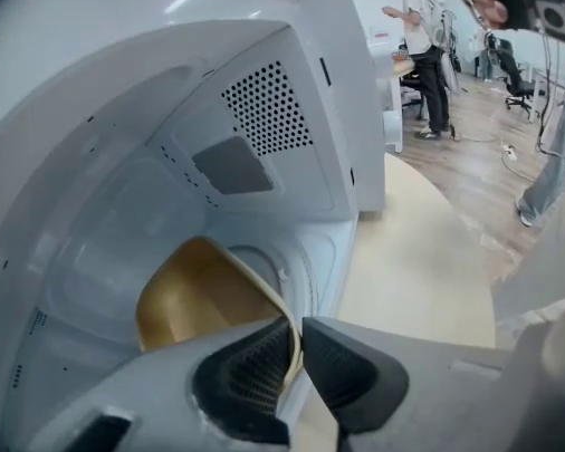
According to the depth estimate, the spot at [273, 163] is 16.0 cm from the camera.
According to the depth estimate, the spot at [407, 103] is 177.2 cm from the camera.
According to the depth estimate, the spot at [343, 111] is 12.7 cm from the camera.
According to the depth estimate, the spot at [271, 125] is 12.7 cm from the camera.
